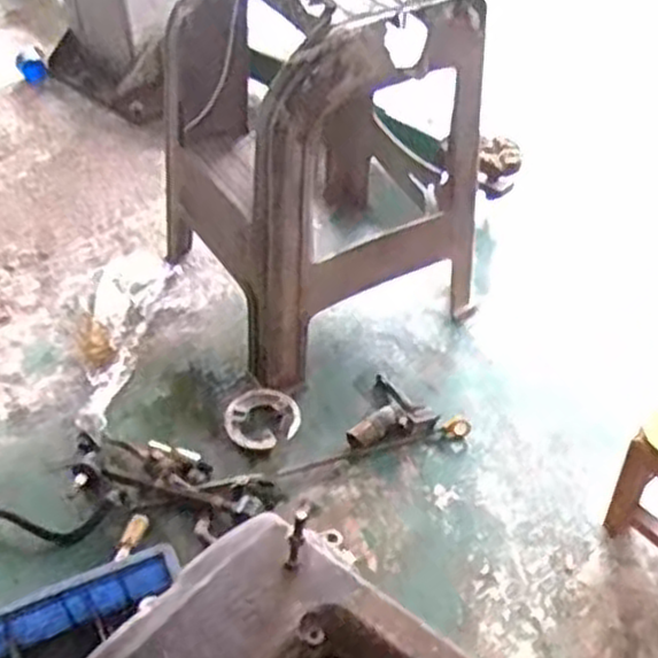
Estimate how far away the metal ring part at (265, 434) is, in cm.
136.2
